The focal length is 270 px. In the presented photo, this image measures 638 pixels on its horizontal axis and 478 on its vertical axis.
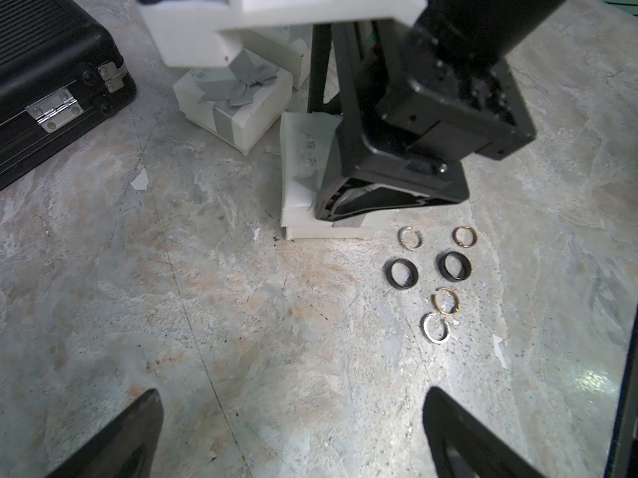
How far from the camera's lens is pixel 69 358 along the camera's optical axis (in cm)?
16.8

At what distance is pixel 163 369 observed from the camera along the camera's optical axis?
6.87 inches

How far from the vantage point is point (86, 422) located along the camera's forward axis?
15.7cm

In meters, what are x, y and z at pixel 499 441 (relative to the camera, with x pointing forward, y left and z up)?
(0.073, -0.046, -0.049)

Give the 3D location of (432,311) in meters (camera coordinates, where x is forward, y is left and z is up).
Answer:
(0.219, -0.087, -0.053)

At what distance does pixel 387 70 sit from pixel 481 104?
31mm

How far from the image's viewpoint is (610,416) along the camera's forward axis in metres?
0.211

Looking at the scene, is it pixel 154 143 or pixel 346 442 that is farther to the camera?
pixel 154 143

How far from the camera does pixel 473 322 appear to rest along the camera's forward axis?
220 mm

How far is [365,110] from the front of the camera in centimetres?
9.3

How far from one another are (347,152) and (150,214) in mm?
189

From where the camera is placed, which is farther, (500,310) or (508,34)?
(500,310)

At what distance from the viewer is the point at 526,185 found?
0.276 metres

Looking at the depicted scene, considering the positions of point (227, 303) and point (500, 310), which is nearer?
point (227, 303)

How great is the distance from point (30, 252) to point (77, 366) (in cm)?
9.6

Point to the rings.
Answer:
[445, 268]

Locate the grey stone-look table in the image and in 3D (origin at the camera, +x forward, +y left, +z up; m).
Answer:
[205,311], at (0.192, 0.086, -0.051)

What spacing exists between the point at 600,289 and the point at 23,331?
0.450 m

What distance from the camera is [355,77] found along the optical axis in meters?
0.098
